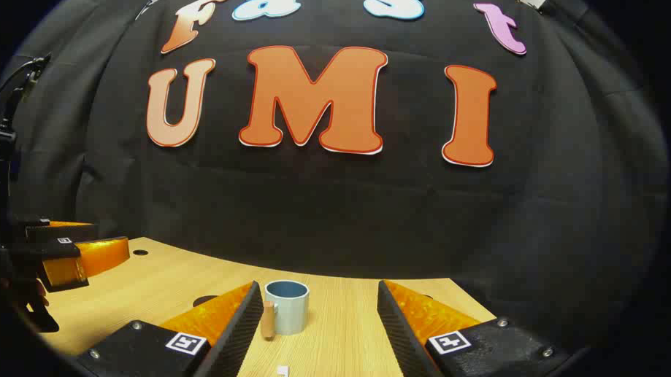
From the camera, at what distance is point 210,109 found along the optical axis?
59.3 cm

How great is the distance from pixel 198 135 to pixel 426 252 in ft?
2.610

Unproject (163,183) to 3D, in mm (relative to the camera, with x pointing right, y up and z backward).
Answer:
(-584, 17, -644)

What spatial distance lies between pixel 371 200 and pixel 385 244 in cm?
15.8

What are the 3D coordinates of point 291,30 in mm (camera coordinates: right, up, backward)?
(-120, 539, -547)

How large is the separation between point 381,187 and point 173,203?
67.2 centimetres

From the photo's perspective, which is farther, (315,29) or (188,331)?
(315,29)

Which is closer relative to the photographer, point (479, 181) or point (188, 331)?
point (188, 331)

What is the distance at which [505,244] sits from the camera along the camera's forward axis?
0.621m

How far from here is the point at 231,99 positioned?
1.921 feet

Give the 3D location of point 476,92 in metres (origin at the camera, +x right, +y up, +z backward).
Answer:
(0.422, 0.313, -0.547)

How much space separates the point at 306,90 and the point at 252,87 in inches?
6.36

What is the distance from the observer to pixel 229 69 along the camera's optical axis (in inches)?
22.42

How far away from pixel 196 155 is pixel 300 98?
37.1 cm

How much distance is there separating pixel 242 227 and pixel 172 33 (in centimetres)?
89.6

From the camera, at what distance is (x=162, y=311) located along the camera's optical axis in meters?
0.301

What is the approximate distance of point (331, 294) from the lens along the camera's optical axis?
21.07 inches

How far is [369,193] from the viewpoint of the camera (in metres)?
0.619

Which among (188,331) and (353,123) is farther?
(353,123)

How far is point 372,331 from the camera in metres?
0.374

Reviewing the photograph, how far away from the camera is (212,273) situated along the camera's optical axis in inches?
21.48
